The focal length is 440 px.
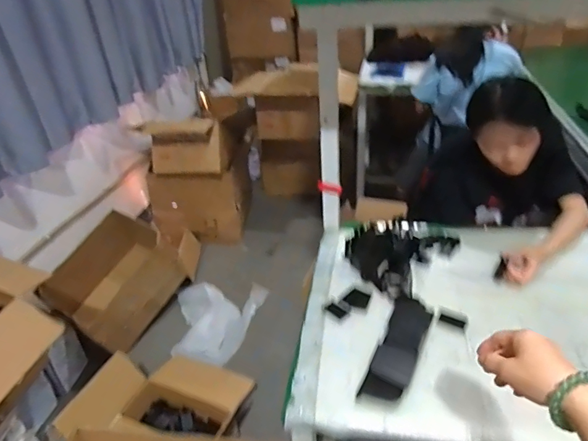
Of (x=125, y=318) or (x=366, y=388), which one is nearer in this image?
(x=366, y=388)

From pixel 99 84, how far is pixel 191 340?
49.27 inches

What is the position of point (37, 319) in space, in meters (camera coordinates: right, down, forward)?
(-0.693, 0.268, 1.181)

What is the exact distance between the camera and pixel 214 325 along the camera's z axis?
192.5 cm

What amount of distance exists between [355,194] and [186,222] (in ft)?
3.20

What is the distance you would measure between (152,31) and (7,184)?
1.35 metres

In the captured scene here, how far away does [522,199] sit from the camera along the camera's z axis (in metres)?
1.25

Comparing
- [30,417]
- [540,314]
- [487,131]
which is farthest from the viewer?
[30,417]

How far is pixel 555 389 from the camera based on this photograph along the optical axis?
1.279 feet

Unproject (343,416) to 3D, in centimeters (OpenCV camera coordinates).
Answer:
(8.1, 32.2, 71.7)

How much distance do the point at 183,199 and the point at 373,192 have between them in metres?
1.09

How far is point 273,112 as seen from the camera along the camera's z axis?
2.36m

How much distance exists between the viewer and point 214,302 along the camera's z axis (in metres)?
2.13

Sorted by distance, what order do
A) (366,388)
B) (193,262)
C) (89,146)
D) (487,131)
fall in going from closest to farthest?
(366,388)
(487,131)
(89,146)
(193,262)

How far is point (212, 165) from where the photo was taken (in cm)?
225.4

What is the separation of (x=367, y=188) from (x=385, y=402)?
194.7cm

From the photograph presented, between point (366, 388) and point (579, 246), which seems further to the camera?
point (579, 246)

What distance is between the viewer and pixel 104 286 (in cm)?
205.7

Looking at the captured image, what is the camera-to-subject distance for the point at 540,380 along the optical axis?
402mm

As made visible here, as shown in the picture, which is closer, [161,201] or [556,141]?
[556,141]

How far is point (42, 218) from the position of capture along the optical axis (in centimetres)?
182.2

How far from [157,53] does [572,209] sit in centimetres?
235.5

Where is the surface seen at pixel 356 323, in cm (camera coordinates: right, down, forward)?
(12.4, 20.6, 87.5)
